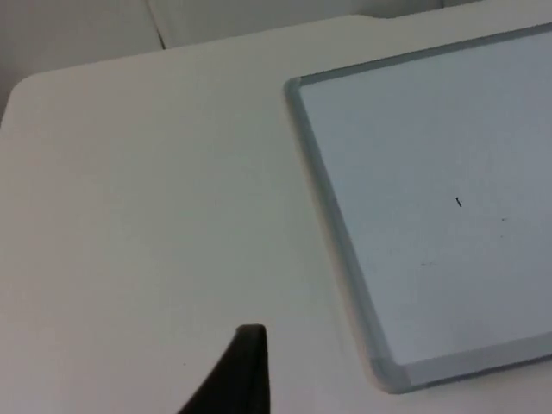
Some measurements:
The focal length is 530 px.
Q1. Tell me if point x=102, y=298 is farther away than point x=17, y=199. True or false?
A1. False.

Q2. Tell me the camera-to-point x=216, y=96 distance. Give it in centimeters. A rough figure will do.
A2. About 65 centimetres from the camera.

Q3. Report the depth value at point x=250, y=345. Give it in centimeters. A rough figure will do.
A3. Roughly 11 centimetres.

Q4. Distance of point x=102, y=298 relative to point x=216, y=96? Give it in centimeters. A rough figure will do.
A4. The distance is about 29 centimetres.

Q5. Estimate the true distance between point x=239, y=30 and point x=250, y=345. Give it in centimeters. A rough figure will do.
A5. About 69 centimetres, straight-line.

